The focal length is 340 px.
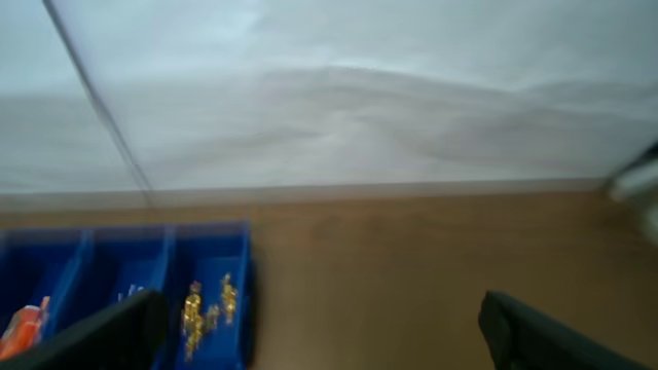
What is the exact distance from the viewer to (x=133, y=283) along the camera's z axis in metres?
0.446

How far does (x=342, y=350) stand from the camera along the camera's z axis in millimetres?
404

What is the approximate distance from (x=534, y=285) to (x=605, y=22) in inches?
13.30

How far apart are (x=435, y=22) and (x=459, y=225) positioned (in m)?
0.305

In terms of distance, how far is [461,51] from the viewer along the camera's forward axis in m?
0.400

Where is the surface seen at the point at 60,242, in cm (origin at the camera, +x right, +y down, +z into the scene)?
(-32.6, 6.6, 40.8)

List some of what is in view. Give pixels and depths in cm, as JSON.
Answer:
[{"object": "gold candies", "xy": [194, 307], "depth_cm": 42.2}]

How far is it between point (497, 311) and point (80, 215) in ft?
2.018

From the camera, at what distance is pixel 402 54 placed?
1.304 ft

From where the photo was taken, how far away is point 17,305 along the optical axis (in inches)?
15.57

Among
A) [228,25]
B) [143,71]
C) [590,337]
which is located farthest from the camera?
[590,337]

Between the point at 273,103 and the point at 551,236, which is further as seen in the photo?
the point at 551,236

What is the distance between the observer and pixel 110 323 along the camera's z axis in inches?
2.86

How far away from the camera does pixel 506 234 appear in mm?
522

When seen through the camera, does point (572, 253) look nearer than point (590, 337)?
No

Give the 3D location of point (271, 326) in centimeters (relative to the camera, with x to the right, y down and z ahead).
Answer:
(-6.9, 17.3, 42.2)

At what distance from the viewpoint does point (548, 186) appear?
23.34 inches

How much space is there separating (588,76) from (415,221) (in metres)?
0.300
